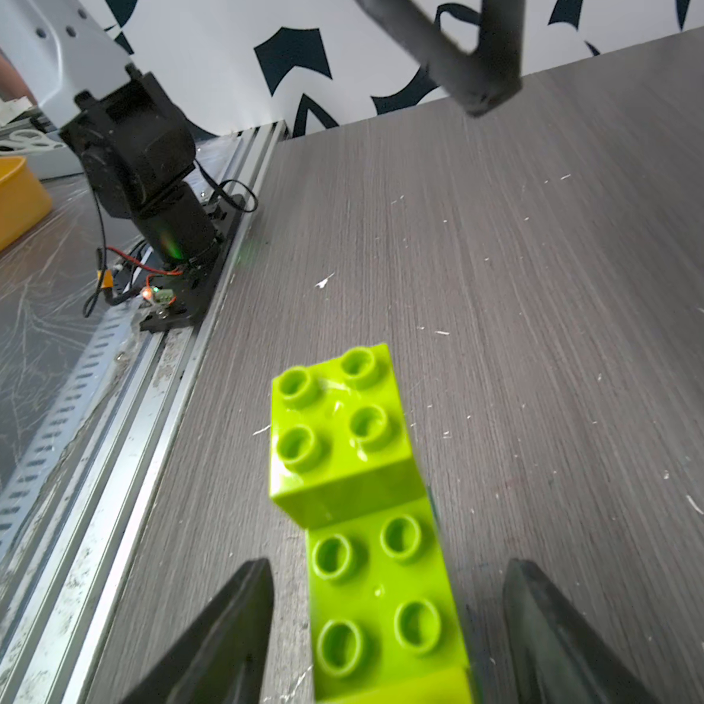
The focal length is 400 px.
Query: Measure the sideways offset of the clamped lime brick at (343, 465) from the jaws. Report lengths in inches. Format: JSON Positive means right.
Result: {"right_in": -0.5}
